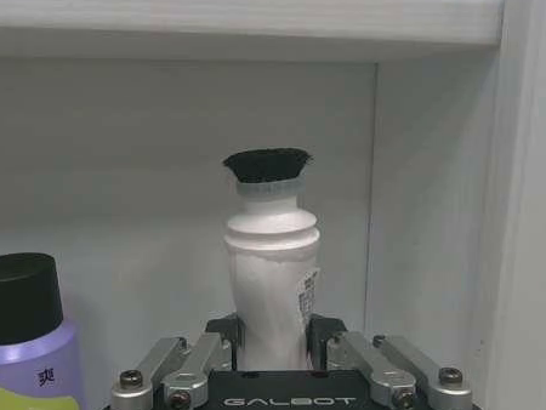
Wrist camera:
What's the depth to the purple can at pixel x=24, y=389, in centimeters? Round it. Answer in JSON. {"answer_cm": 17}
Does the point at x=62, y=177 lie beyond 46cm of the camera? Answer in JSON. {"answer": false}
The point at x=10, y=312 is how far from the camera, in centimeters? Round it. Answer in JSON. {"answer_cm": 17}
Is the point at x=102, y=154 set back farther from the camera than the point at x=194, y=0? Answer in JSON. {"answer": true}
